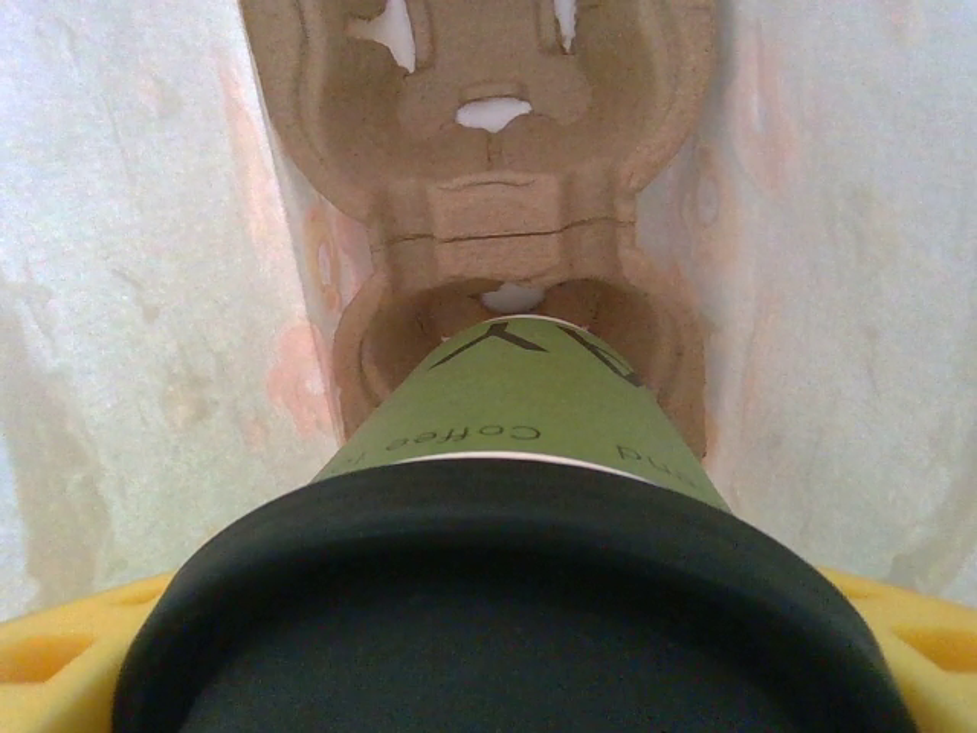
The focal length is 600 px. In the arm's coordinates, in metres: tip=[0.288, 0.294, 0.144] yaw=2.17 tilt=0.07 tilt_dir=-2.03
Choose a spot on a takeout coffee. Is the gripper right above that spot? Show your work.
Takeout coffee: pixel (519, 403)
Where the gripper would land: (499, 333)
Offset right in the image ~ 0.004 m
Offset up in the image ~ 0.030 m, after correcting for the viewing angle (in raw pixels, the point is below the landing spot)
Image right, in the arm's axes = (cos(yaw), sin(yaw)) = (cos(2.17), sin(2.17)) = (-0.564, 0.826)
Image up, in the arm's axes = (-sin(yaw), cos(yaw)) = (-0.826, -0.564)
Move = offset right * image right + offset up * image up = 0.004 * (-0.564, 0.826) + 0.030 * (-0.826, -0.564) = (-0.027, -0.014) m
New position = tip + move = (0.288, 0.294) + (-0.027, -0.014) = (0.261, 0.280) m
Length of the move = sqrt((-0.027)**2 + (-0.014)**2) = 0.030 m
Lined up (within 0.02 m)? 0.030 >= 0.02, so no
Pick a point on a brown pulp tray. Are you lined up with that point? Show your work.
Brown pulp tray: pixel (489, 138)
Where the gripper would land: (499, 333)
Offset right in the image ~ -0.002 m
Offset up in the image ~ 0.063 m
Image right, in the arm's axes = (cos(yaw), sin(yaw)) = (cos(2.17), sin(2.17)) = (-0.564, 0.826)
Image up, in the arm's axes = (-sin(yaw), cos(yaw)) = (-0.826, -0.564)
Move = offset right * image right + offset up * image up = -0.002 * (-0.564, 0.826) + 0.063 * (-0.826, -0.564) = (-0.051, -0.037) m
New position = tip + move = (0.288, 0.294) + (-0.051, -0.037) = (0.237, 0.257) m
Length of the move = sqrt((-0.051)**2 + (-0.037)**2) = 0.063 m
Lined up (within 0.02 m)? 0.063 >= 0.02, so no
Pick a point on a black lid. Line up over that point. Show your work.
Black lid: pixel (504, 613)
Where the gripper would land: (499, 333)
Offset right in the image ~ 0.002 m
Offset up in the image ~ 0.026 m, after correcting for the viewing angle (in raw pixels, the point is below the landing spot)
Image right, in the arm's axes = (cos(yaw), sin(yaw)) = (cos(2.17), sin(2.17)) = (-0.564, 0.826)
Image up, in the arm's axes = (-sin(yaw), cos(yaw)) = (-0.826, -0.564)
Move = offset right * image right + offset up * image up = 0.002 * (-0.564, 0.826) + 0.026 * (-0.826, -0.564) = (-0.023, -0.013) m
New position = tip + move = (0.288, 0.294) + (-0.023, -0.013) = (0.265, 0.281) m
Length of the move = sqrt((-0.023)**2 + (-0.013)**2) = 0.026 m
Lined up before the move (within 0.02 m)? 0.026 >= 0.02, so no
